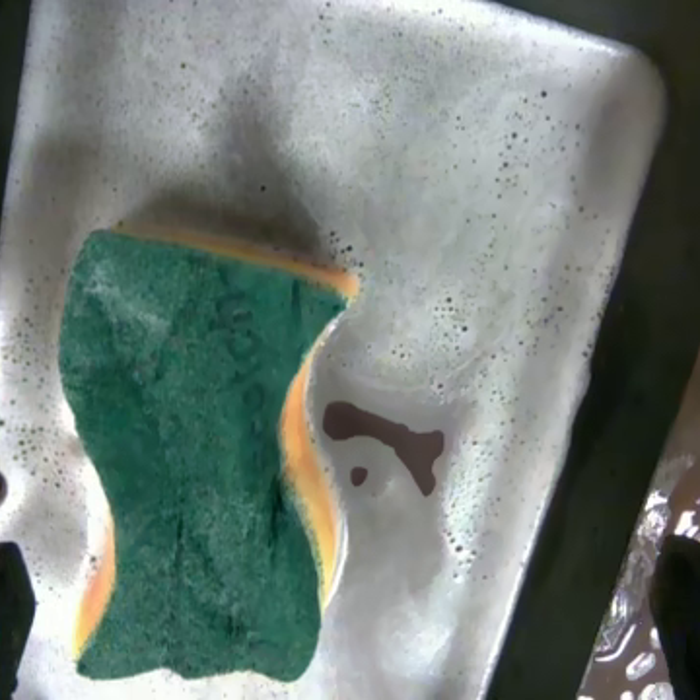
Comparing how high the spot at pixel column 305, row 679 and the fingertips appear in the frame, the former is lower.
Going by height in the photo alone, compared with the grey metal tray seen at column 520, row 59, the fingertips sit lower.
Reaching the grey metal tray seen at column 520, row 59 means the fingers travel 2in right, 3in up and 5in forward.
